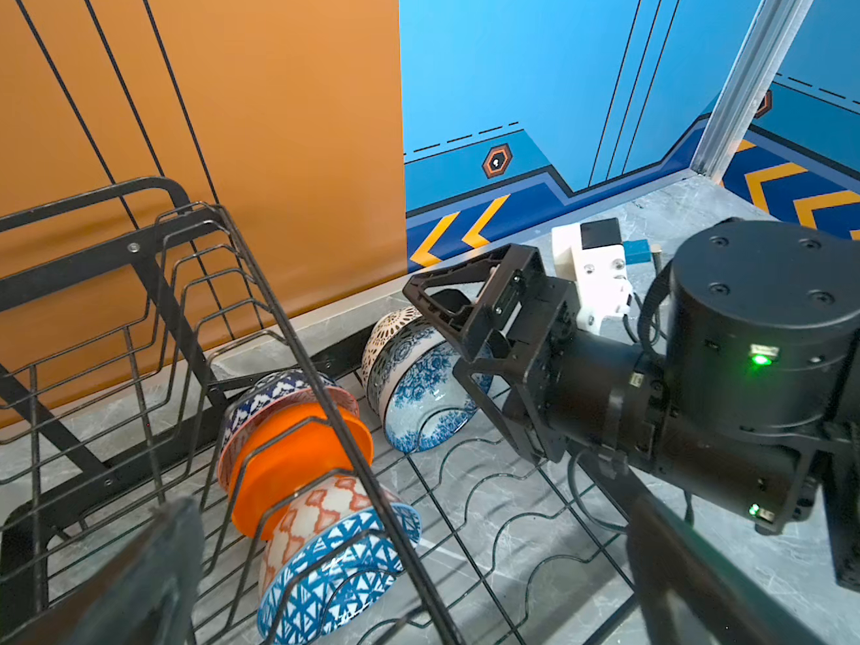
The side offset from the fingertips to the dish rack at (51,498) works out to 27.4 cm left.
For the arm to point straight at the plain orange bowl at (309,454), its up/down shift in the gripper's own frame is 16.6 cm down.
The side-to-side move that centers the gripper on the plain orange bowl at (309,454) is 7.6 cm left.
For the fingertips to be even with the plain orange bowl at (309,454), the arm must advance 16.9 cm.
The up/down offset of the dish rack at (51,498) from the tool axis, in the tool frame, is 20.5 cm down.
